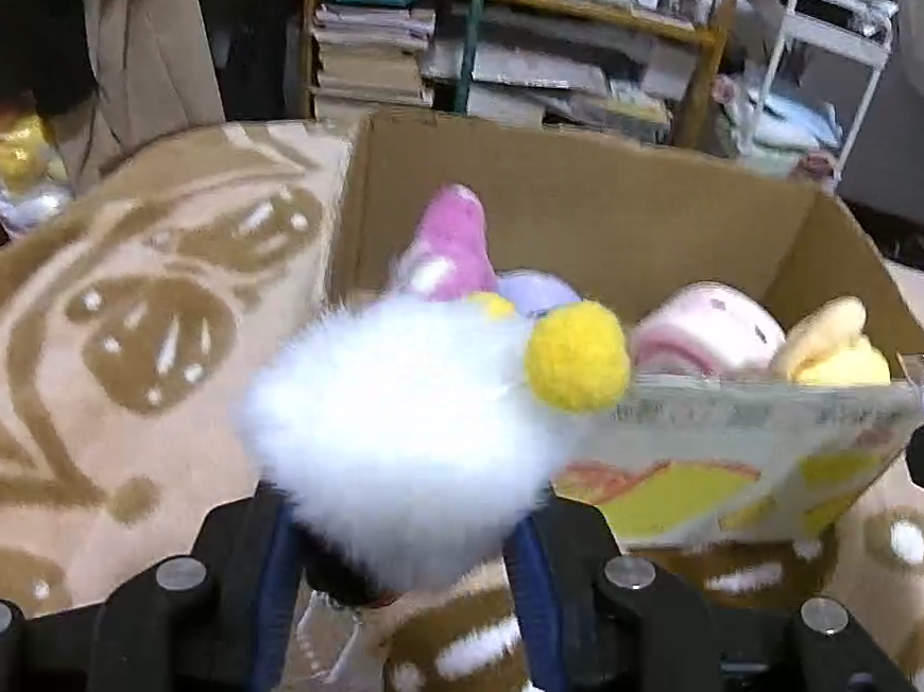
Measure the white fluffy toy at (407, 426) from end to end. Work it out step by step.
Physical size: about 4.8 cm
Endpoints: (317, 536), (510, 303)
Size in the image = sqrt((510 - 317)^2 + (536 - 303)^2) = 303 px
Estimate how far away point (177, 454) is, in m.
0.272
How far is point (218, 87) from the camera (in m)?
1.017
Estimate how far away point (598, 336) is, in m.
0.094
